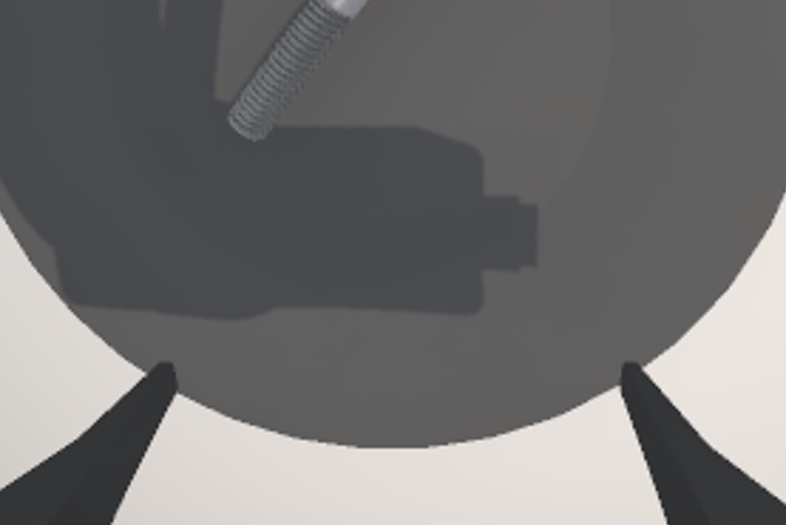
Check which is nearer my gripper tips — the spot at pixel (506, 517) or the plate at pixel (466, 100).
The plate.
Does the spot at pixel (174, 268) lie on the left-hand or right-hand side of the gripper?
Left.
